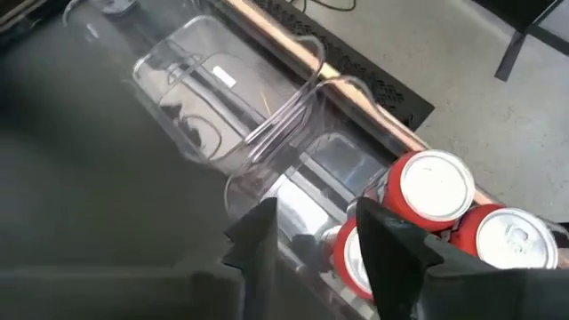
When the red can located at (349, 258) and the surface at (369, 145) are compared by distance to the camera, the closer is the red can located at (349, 258).
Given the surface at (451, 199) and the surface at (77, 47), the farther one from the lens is the surface at (77, 47).
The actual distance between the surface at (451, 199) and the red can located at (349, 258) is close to 0.089 m.
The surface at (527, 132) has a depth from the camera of 1.229 m.
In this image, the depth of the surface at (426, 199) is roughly 0.216 m.
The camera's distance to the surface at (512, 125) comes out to 1.241 m.
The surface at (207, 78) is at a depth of 0.396 m.
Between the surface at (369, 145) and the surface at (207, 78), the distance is 0.235 m.
